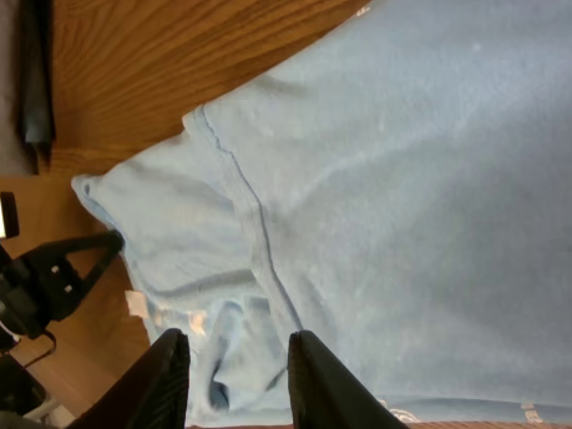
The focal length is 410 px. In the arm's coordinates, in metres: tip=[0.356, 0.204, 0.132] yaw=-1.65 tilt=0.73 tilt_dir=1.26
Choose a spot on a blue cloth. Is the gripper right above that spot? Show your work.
Blue cloth: pixel (383, 203)
Spot straight below the gripper: (430, 216)
Gap right in the picture ≈ -0.023 m
Gap up in the picture ≈ 0.001 m
Picture right, in the arm's axes = (cos(yaw), sin(yaw)) = (cos(-1.65), sin(-1.65)) = (-0.079, -0.997)
Picture up, in the arm's axes = (-sin(yaw), cos(yaw)) = (0.997, -0.079)
Move = gap right × picture right + gap up × picture up = -0.023 × (-0.079, -0.997) + 0.001 × (0.997, -0.079) = (0.003, 0.023) m
Target = tip + move = (0.356, 0.204) + (0.003, 0.023) = (0.359, 0.227) m
Distance to move = √(0.003² + 0.023²) = 0.023 m
Lined up (within 0.02 m)? 0.023 ≥ 0.02, so no
